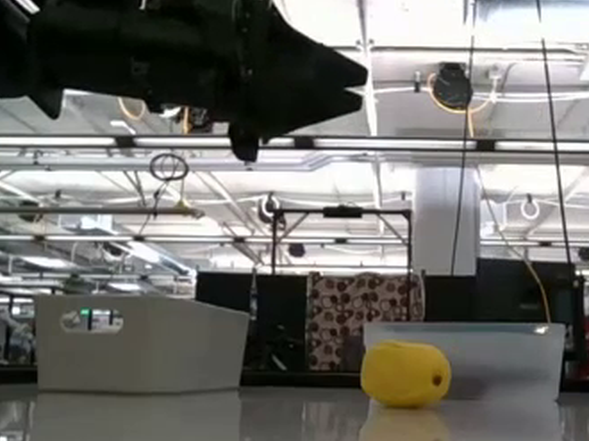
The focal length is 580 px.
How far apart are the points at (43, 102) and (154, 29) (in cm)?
8.6
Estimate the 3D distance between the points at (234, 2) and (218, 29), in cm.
1.6
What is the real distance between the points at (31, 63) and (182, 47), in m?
0.10
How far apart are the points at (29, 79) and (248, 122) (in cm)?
13.8
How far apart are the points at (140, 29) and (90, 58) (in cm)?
3.6
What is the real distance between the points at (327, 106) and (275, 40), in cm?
6.3
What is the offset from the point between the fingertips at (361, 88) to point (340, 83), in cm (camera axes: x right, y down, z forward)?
-1.3, 0.5, -2.4
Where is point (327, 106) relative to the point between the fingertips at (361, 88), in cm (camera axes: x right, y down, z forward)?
-2.5, 0.8, 1.4
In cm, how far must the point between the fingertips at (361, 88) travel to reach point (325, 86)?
3.5
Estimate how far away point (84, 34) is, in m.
0.36
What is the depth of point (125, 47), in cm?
36.2
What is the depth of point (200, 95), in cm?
38.1
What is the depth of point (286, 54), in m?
0.37
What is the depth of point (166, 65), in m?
0.37
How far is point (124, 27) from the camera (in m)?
0.36
